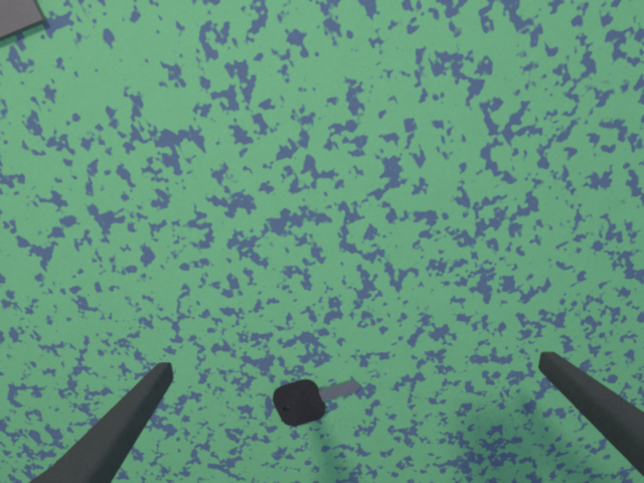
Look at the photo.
[request] Self-check: in my camera frame, up or down to aim at the spot at x=441, y=159?
A) up B) down
[reply] A
[request] Which gripper-frame move puts the fingers right at the key?
A) left: 18 millimetres, up: 80 millimetres, forward: 77 millimetres B) left: 18 millimetres, down: 80 millimetres, forward: 77 millimetres
[reply] B
[request] Need to know: does aligning with the spot at x=566, y=455 require a leftward move of the jaws?
A) No B) Yes
[reply] A
[request] Relative to the claw's center line in the wrist camera, how far up or down is the spot at x=566, y=455?
A) down: 126 millimetres B) up: 126 millimetres
[reply] A
[request] In this image, how far are the gripper's fingertips from the spot at x=130, y=277?
A) 137 millimetres B) 270 millimetres C) 531 millimetres
[reply] A
[request] Sideways move to line up with the spot at x=441, y=159, please.
A) left: 48 millimetres B) right: 48 millimetres
[reply] B
